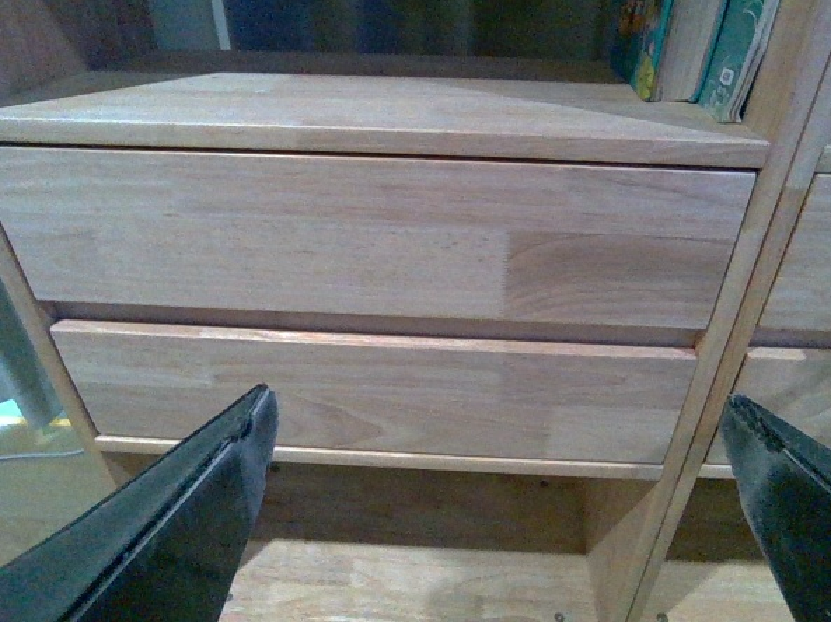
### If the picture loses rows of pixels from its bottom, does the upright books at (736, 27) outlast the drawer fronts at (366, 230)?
yes

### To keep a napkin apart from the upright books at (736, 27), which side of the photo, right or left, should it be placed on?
left

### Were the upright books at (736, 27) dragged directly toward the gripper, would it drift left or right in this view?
left

